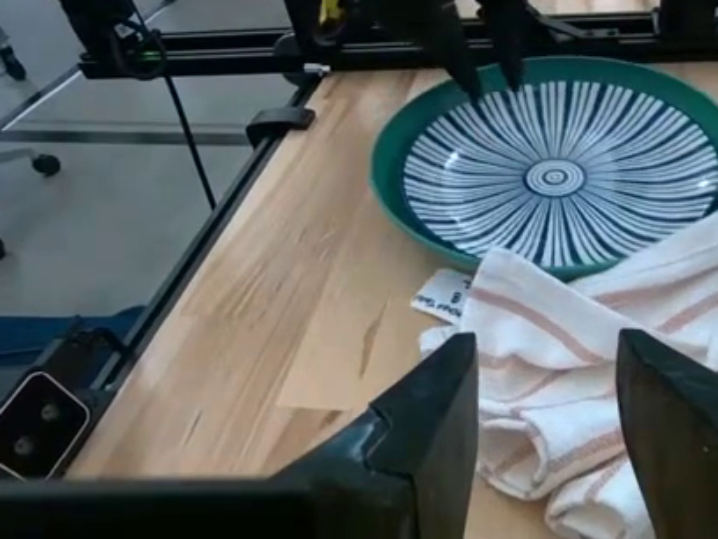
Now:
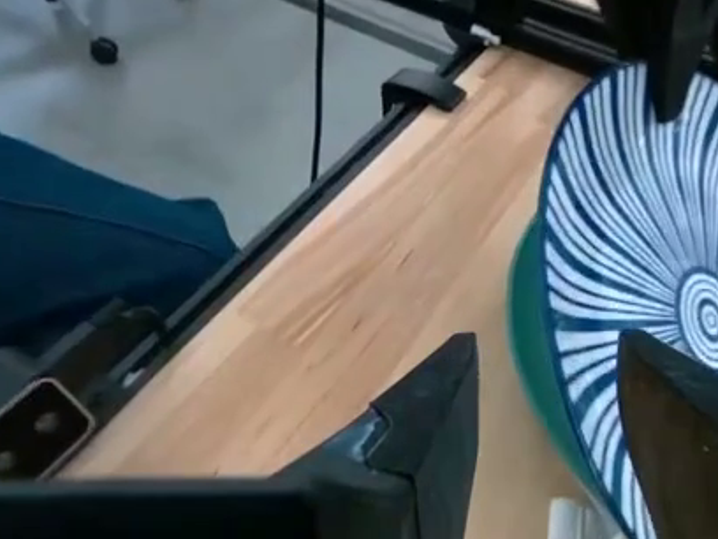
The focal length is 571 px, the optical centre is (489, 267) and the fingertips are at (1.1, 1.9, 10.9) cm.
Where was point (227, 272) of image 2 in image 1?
[165, 290]
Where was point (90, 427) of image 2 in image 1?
[87, 419]
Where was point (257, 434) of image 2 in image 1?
[224, 381]
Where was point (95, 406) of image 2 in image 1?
[88, 403]
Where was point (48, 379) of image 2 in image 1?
[41, 373]
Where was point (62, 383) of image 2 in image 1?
[54, 377]
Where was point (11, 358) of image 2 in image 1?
[5, 368]
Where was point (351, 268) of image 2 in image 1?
[262, 253]
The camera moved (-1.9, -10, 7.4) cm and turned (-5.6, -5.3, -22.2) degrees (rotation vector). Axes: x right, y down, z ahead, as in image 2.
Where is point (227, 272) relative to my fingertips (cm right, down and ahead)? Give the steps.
In image 1: (165, 290)
Lens distortion: small
Corrected for the turn = (165, 290) rotated by (5.6, 5.3, 22.2) degrees = (252, 126)
Parallax in y = 126 - 272 = -146 px
Pixels from centre = 126 - 267 = -141 px
Depth = (focal length * move down - pixels from centre * move ahead) / parallax = (571 * (-10) - (-141) * 7.4) / (-146) = (-5710 - (-1043.4)) / (-146) = -4666.6 / (-146) = 32.0 cm
Right of the camera = (x - centre x) * depth / focal length = (227 - 489) * 32.0 / 571 = -14.7 cm
Down from the camera = (y - centre y) * depth / focal length = (272 - 267) * 32.0 / 571 = 0.3 cm
Offset = (right, down, depth) - fingertips = (-14.7, 0.3, 32.0) - (1.1, 1.9, 10.9) = (-15.8, -1.6, 21.1) cm
Is that point where the fingertips would close? no
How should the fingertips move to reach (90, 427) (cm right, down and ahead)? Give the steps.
In image 1: (87, 419)
Lens distortion: small
Corrected for the turn = (87, 419) rotated by (5.6, 5.3, 22.2) degrees = (148, 213)
Parallax in y = 213 - 427 = -214 px
Pixels from centre = 213 - 267 = -54 px
Depth = (focal length * move down - pixels from centre * move ahead) / parallax = (571 * (-10) - (-54) * 7.4) / (-214) = (-5710 - (-399.6)) / (-214) = -5310.4 / (-214) = 24.8 cm
Right of the camera: about -17.5 cm
Down from the camera: about 7.0 cm
Offset = (right, down, depth) - fingertips = (-17.5, 7.0, 24.8) - (1.1, 1.9, 10.9) = (-18.6, 5.1, 13.9) cm
Is that point where the fingertips would close? no
